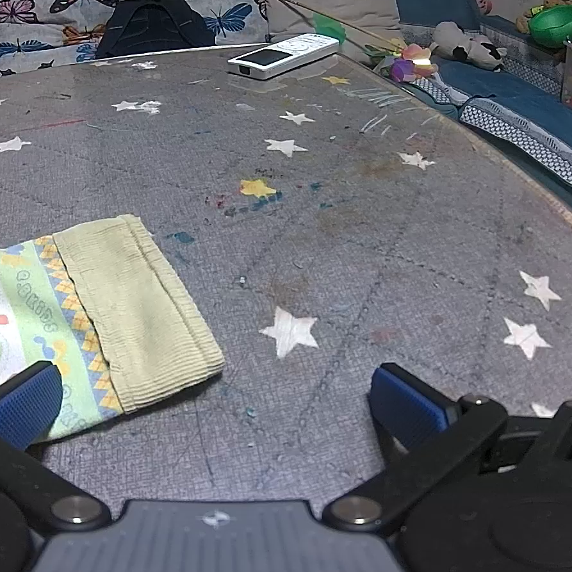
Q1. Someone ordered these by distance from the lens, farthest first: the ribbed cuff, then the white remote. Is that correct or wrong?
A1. wrong

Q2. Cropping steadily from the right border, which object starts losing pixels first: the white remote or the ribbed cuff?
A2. the white remote

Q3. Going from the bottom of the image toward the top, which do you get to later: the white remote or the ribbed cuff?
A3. the white remote

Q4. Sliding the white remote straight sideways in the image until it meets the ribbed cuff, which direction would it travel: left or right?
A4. left

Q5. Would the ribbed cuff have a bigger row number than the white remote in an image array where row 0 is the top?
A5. yes

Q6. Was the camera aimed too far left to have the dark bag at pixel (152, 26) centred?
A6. no

